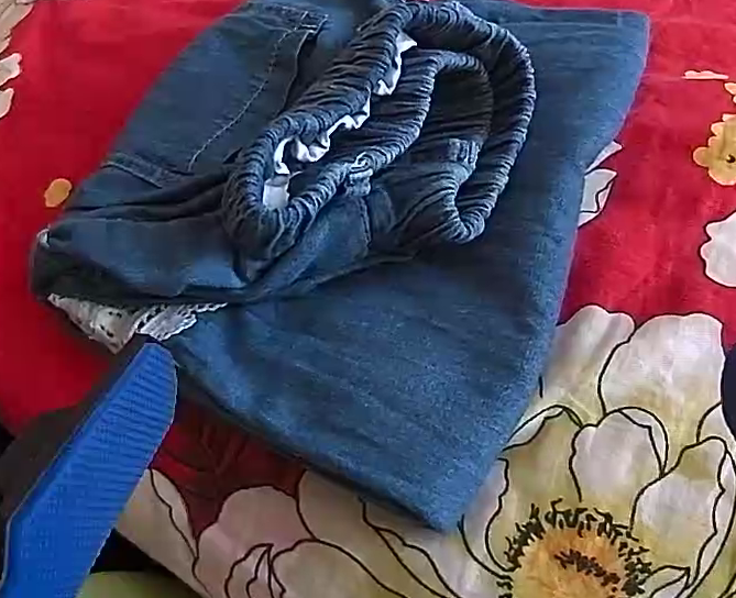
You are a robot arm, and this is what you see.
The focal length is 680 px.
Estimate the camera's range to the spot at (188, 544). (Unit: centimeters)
Seen from the camera, the spot at (188, 544) lies at a depth of 21.9 cm.
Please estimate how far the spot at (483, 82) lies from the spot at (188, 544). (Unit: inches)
The real-world distance between the spot at (483, 82) and the spot at (188, 544) is approximately 7.7 in.
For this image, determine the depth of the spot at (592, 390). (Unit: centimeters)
The range from the camera to the spot at (592, 390) is 20.0 cm.
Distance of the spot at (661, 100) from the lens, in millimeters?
Along the camera's viewing axis, the spot at (661, 100) is 261 mm out.
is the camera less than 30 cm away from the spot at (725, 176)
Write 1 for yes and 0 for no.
1
